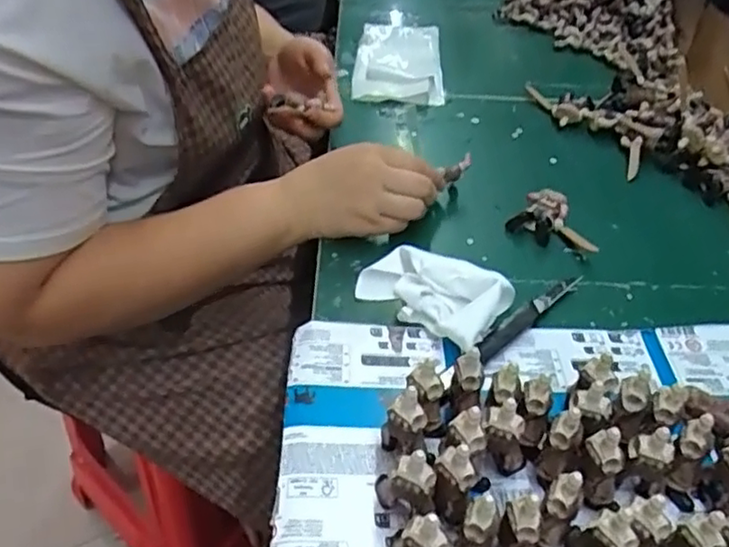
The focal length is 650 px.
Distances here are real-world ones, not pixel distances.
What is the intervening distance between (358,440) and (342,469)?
23mm

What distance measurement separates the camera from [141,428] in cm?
61.5

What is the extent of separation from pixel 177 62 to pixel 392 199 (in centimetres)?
21.4

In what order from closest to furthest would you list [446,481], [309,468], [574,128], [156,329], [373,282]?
1. [446,481]
2. [309,468]
3. [373,282]
4. [156,329]
5. [574,128]

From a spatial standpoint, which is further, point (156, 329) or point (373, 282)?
point (156, 329)

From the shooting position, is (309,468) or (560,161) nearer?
(309,468)

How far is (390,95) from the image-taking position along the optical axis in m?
0.712

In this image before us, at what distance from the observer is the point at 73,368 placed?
59.9 centimetres

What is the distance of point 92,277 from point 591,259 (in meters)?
0.400

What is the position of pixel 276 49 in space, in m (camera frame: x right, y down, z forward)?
(-0.093, -0.238, 0.688)

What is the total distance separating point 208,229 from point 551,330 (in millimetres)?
279

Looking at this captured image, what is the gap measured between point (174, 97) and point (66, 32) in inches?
4.66

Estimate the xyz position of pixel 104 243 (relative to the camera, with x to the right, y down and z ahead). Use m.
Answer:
(-0.205, -0.024, 0.511)

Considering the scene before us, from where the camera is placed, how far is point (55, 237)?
18.74 inches

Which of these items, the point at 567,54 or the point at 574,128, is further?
the point at 567,54

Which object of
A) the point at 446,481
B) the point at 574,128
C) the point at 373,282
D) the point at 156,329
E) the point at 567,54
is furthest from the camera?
the point at 567,54

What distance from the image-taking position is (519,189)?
599 mm

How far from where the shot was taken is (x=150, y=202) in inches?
24.00

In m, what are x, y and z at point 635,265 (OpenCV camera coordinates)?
(0.221, -0.006, 0.528)

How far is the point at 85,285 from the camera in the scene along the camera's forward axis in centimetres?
50.7

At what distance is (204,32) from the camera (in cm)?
59.3

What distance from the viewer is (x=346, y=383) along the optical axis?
43.0cm

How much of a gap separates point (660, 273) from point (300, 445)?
32.5 centimetres
